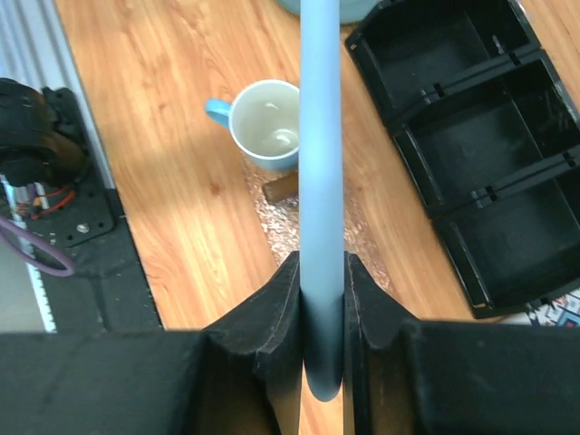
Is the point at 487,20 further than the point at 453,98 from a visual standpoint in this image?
Yes

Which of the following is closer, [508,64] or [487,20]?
[508,64]

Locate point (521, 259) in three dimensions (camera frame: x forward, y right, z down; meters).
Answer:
(0.439, 0.275, 0.050)

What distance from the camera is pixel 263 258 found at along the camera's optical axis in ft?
1.555

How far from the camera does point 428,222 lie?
0.458 metres

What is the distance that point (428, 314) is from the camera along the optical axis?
44.4 cm

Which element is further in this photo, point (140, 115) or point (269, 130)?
point (140, 115)

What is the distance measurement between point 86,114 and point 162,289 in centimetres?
25.0

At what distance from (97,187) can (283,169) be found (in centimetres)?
24.6

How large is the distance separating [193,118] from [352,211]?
0.235 meters

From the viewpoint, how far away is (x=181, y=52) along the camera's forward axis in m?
0.522

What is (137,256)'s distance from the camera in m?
0.492

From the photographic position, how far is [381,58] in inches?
19.22

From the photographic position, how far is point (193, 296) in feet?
1.564

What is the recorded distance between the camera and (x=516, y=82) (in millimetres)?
434

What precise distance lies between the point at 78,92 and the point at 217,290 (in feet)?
1.046

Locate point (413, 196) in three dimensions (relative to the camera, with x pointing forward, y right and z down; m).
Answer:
(0.464, 0.152, -0.026)

